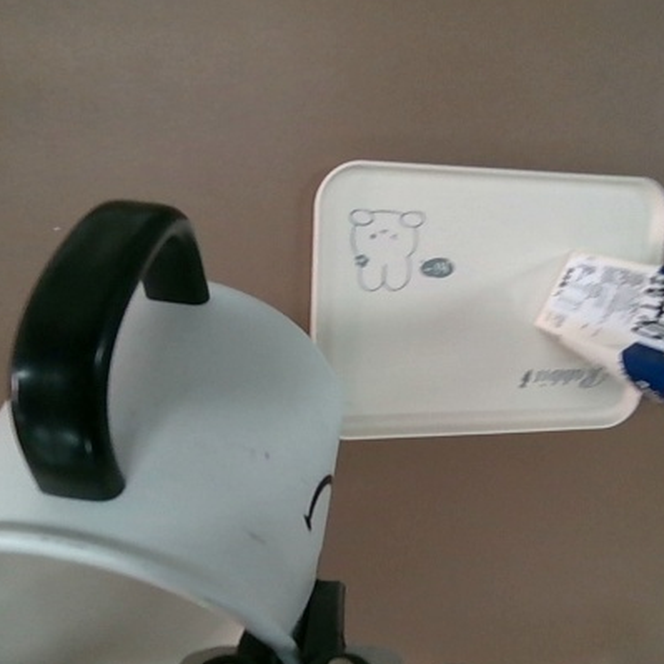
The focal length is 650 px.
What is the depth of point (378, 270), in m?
0.510
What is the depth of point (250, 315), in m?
0.163
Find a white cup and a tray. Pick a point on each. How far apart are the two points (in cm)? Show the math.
White cup: pixel (34, 588), depth ≈ 17.0 cm
Tray: pixel (438, 258), depth ≈ 51.8 cm
Gap across the image ≈ 21.9 cm
Depth gap = 51.8 - 17.0 = 34.8 cm
Total distance = √(gap across the image² + depth gap²) = √(21.9² + 34.8²) = 41.1 cm
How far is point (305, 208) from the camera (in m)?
0.487
